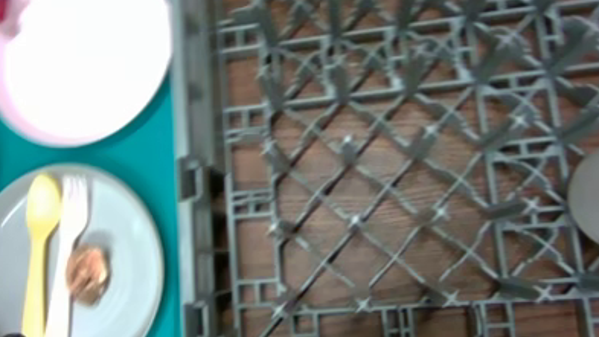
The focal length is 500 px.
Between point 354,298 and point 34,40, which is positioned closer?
point 354,298

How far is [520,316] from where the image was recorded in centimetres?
37.1

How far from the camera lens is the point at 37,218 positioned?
42.0cm

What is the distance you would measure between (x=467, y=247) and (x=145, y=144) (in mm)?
281

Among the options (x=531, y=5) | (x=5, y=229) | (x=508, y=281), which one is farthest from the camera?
(x=5, y=229)

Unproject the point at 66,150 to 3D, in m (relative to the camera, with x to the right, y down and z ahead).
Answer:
(-0.215, -0.017, 0.442)

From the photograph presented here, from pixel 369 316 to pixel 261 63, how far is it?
0.732ft

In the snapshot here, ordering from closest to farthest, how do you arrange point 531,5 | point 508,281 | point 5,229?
point 508,281 → point 531,5 → point 5,229

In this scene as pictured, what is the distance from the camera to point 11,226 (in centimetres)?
43.0

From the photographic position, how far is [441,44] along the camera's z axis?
40.0cm

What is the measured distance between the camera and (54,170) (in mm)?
424

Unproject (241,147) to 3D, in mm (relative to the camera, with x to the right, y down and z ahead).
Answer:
(-49, -18, 415)

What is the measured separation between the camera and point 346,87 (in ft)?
1.32

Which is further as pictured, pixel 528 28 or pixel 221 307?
pixel 528 28

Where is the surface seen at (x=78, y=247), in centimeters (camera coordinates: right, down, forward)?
(-18.8, 6.8, 40.8)

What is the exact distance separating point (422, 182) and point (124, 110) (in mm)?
265

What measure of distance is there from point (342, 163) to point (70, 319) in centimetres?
26.8

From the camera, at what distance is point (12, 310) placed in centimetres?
42.0

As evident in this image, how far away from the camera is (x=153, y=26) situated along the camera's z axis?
1.457ft

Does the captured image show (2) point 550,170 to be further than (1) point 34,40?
No

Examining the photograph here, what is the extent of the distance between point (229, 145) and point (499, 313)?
0.24 m

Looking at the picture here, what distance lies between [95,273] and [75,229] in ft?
0.15

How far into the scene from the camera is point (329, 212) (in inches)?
15.70
